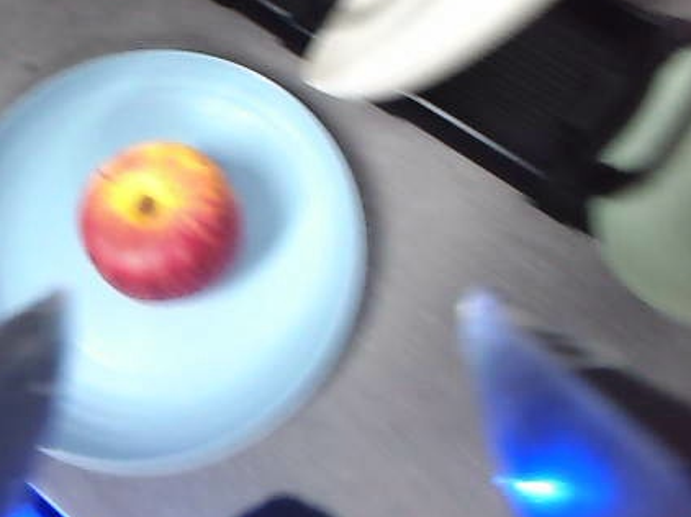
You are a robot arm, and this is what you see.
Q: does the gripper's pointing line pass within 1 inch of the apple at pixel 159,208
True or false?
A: False.
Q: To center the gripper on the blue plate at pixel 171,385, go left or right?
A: Left.
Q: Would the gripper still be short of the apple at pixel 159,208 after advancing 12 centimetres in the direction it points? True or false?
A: True.
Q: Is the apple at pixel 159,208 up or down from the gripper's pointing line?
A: Down.
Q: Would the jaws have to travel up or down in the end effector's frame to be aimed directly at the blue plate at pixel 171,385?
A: Down.
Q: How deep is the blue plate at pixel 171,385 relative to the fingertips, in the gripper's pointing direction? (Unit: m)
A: About 0.170 metres.
